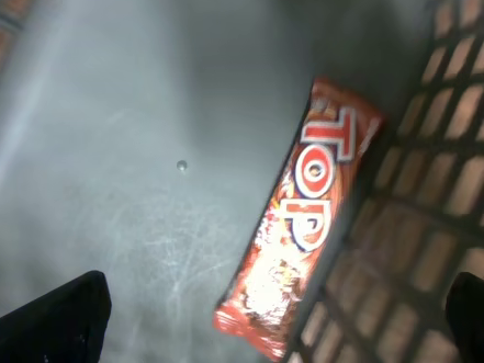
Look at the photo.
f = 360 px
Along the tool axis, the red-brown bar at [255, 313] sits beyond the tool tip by 9.4 centimeters.
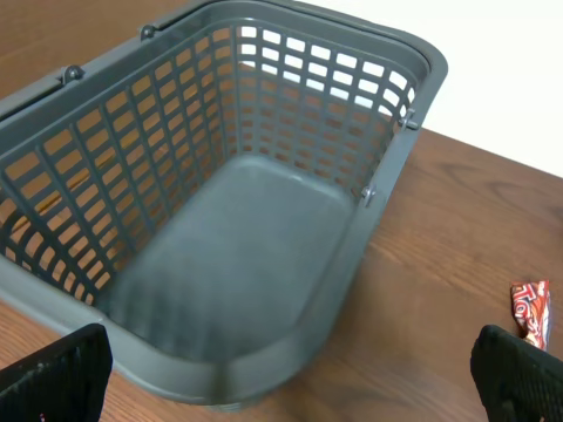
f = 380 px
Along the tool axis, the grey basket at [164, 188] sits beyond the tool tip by 39.7 centimeters.
